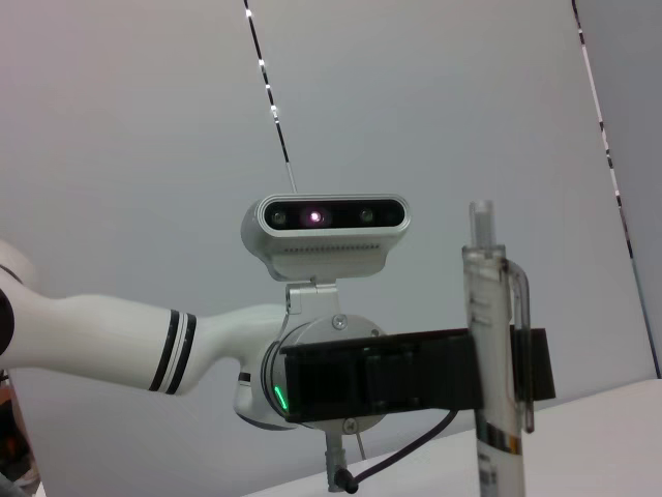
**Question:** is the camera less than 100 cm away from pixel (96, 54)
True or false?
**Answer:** True

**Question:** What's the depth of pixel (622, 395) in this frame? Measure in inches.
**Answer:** 31.3 in

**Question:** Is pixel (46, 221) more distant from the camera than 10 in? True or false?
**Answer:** True

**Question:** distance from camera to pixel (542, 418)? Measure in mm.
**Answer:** 780 mm

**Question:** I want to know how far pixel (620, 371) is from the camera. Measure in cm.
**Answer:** 82.0 cm

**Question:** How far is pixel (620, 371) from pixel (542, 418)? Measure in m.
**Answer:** 0.130 m

